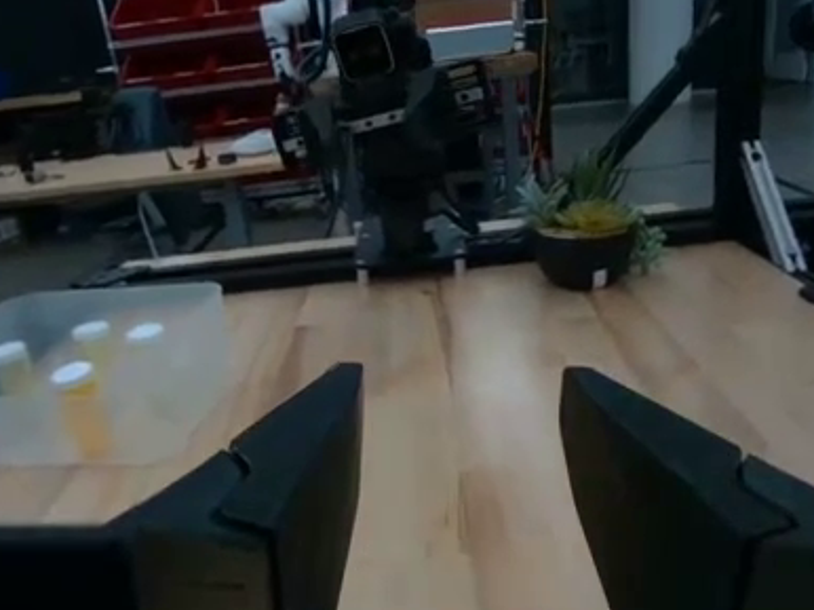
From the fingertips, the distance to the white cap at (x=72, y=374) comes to 41.6 centimeters.
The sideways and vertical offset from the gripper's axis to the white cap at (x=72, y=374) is 23.6 centimeters left and 15.4 centimeters down.
